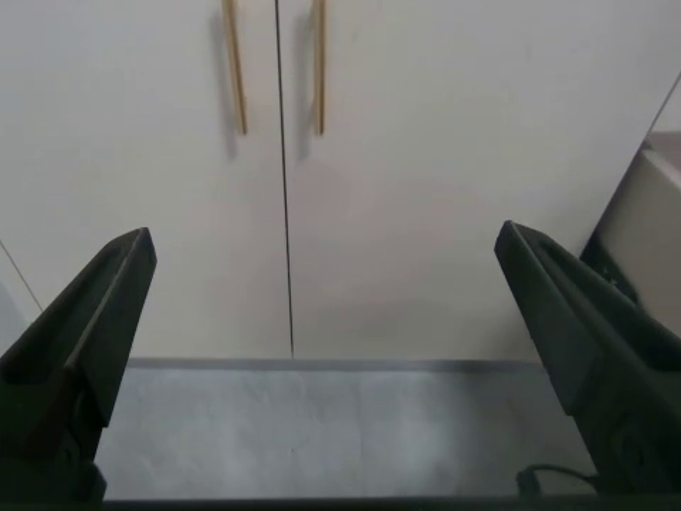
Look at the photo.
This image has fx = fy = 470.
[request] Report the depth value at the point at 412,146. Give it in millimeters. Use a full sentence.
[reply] The distance from the camera to the point at 412,146 is 510 millimeters.
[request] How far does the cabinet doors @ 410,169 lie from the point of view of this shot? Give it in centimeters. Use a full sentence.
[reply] From where the picture was taken, the cabinet doors @ 410,169 is about 53.0 centimeters away.
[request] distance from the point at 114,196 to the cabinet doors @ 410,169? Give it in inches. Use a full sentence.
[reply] The direct distance between the point at 114,196 and the cabinet doors @ 410,169 works out to 13.9 inches.
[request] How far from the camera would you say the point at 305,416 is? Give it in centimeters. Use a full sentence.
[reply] The point at 305,416 has a depth from the camera of 81.9 centimeters.
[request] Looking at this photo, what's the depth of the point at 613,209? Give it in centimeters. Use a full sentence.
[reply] From the lens, the point at 613,209 is about 62.1 centimeters away.
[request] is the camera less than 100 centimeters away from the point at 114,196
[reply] yes
